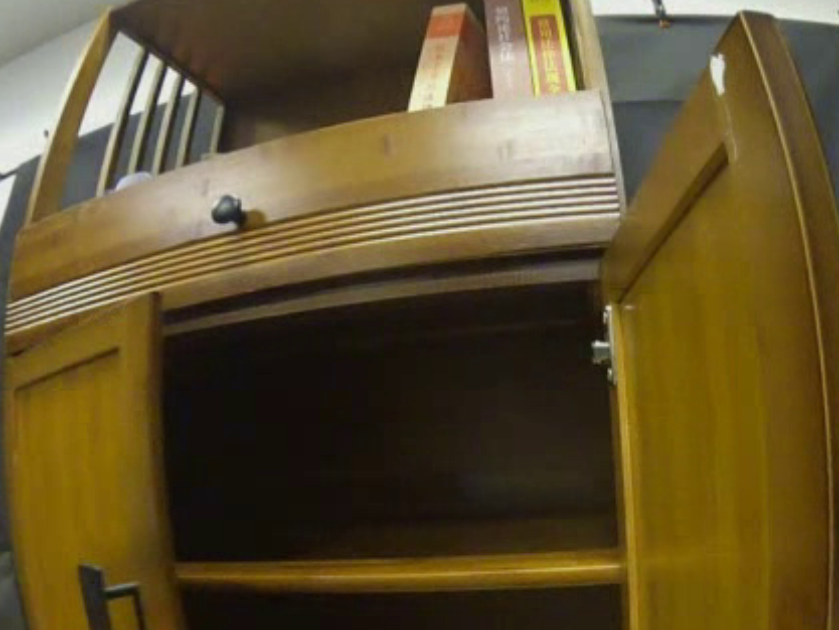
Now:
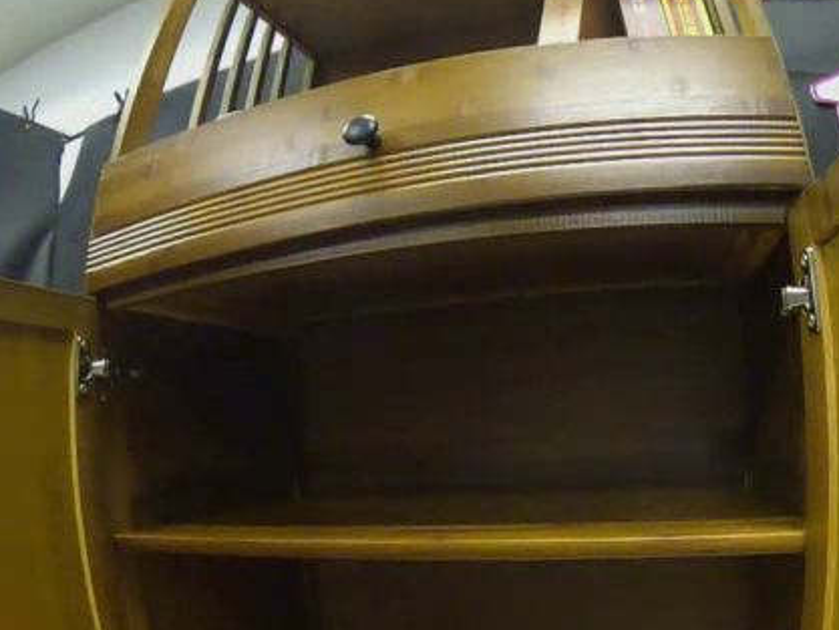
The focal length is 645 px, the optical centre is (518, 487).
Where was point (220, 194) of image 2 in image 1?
[116, 265]
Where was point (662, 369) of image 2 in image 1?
[540, 403]
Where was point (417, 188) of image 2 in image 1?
[284, 260]
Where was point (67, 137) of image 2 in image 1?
[0, 176]
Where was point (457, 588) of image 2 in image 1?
[361, 613]
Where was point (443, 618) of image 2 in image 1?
out of view
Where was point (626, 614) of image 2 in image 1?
out of view
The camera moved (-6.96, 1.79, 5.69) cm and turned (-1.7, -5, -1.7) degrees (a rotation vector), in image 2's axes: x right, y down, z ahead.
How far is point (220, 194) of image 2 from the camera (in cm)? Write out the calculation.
Same point in image 1: (116, 265)
Lens distortion: too large to triangulate
Depth by eye ≈ 43.5 cm
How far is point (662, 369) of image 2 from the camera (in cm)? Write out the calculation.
Same point in image 1: (540, 403)
Lens distortion: too large to triangulate
Depth by eye ≈ 74.9 cm
